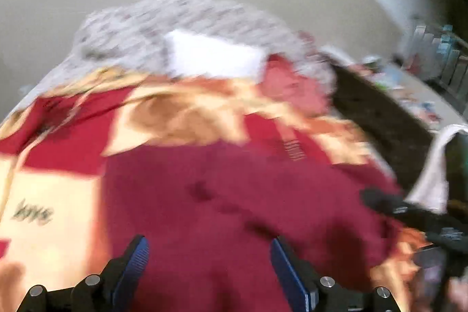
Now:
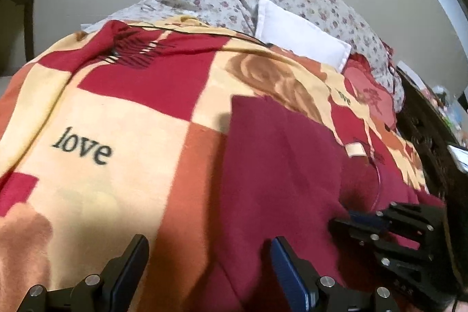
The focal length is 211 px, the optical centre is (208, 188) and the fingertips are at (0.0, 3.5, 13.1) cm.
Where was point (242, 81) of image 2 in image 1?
[142, 129]
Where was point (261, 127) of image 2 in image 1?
[140, 172]
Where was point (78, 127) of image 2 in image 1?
[27, 200]
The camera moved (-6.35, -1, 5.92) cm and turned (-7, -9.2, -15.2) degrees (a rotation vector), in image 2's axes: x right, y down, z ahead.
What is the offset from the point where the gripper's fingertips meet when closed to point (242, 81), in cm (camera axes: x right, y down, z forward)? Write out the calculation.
In image 1: (142, 129)
Lens distortion: too large to triangulate
Estimated depth: about 24.7 cm
Right of the camera: about 4.4 cm
Down from the camera: about -13.9 cm
From the fingertips = (right, down, depth) - fingertips = (4.4, -13.9, 24.7) - (0.0, 3.5, 13.1) = (4.4, -17.4, 11.6) cm
Between the fingers? no
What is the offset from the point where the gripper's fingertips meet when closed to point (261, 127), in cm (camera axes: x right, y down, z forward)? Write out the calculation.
In image 1: (140, 172)
Lens distortion: too large to triangulate
Estimated depth: about 16.4 cm
Right of the camera: about 4.4 cm
Down from the camera: about -5.0 cm
From the fingertips = (right, down, depth) - fingertips = (4.4, -5.0, 16.4) - (0.0, 3.5, 13.1) = (4.4, -8.5, 3.3) cm
Between the fingers? no
